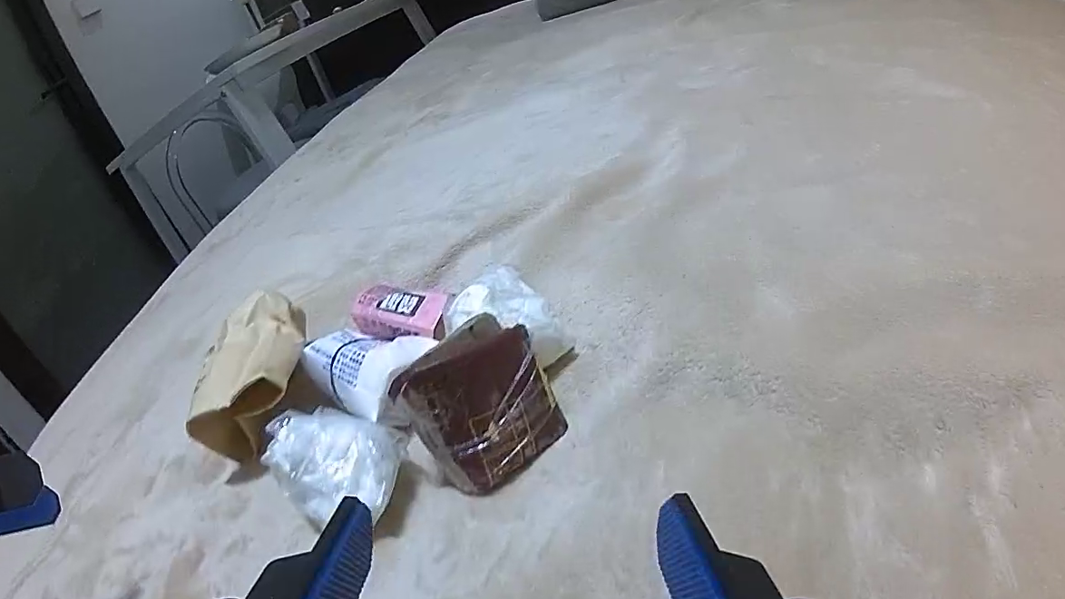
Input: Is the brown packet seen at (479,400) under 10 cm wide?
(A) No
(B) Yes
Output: (B)
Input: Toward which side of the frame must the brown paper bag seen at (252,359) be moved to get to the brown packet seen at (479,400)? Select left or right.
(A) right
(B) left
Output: (A)
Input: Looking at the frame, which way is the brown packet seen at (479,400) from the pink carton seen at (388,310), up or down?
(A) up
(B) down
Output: (B)
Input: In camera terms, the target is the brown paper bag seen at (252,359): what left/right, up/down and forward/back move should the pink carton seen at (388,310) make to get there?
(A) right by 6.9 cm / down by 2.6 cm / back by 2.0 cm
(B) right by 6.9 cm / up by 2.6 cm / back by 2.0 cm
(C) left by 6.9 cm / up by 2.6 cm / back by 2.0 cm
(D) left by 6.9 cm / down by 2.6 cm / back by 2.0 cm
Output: (D)
